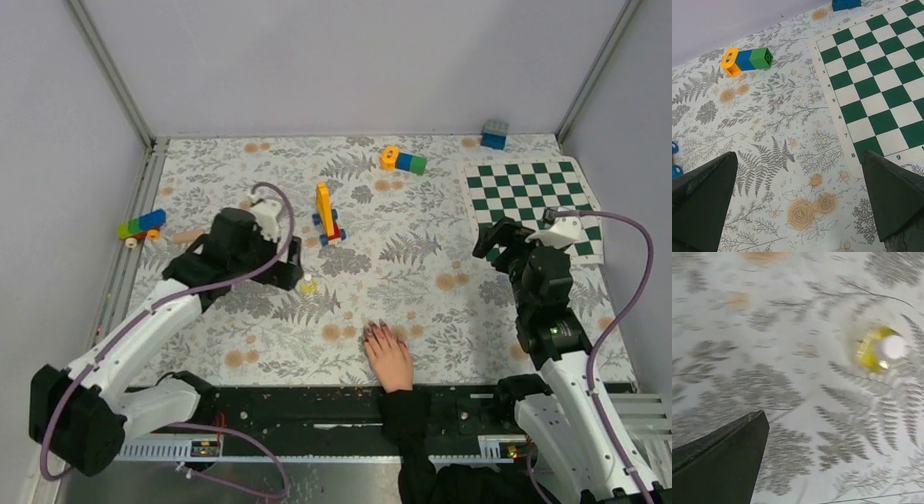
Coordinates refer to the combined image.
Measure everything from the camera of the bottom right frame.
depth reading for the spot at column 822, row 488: 29.1cm
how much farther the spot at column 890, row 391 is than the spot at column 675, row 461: 18.6cm
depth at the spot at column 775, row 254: 28.3cm
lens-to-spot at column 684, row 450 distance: 10.8cm
